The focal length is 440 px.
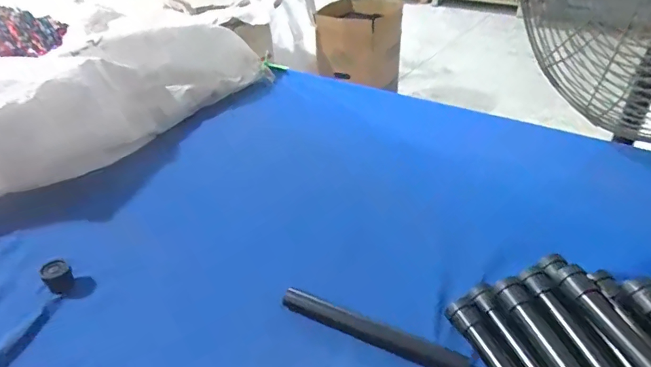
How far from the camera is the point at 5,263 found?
2.006 ft

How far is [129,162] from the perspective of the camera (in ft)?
2.745

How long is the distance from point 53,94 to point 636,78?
0.956m

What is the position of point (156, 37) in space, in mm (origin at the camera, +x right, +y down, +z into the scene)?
(-343, -295, 899)

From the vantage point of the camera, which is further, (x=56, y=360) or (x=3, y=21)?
(x=3, y=21)

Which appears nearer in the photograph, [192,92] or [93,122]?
[93,122]

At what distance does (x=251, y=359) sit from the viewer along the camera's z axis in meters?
0.520

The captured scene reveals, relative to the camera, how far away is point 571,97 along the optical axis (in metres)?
0.896

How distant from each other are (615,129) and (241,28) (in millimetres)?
1525

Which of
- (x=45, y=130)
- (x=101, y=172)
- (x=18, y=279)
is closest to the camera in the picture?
(x=18, y=279)

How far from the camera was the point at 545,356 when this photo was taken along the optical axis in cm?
46.0

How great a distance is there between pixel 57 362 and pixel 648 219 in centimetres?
105.6

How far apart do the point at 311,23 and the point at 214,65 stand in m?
1.823

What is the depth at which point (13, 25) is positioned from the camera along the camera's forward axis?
1.195m

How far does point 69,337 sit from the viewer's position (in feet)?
1.735

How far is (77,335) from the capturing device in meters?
0.533

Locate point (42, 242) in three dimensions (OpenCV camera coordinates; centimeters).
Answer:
(-40.5, 8.5, 63.7)

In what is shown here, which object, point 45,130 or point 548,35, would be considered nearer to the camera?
point 45,130

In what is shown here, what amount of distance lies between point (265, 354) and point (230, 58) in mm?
849

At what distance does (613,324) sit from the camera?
45.6 cm

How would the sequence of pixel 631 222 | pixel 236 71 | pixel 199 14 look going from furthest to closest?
pixel 199 14 > pixel 236 71 > pixel 631 222

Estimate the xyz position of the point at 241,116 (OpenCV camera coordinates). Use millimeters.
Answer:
(-177, -141, 940)

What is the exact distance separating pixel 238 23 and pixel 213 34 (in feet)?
3.115
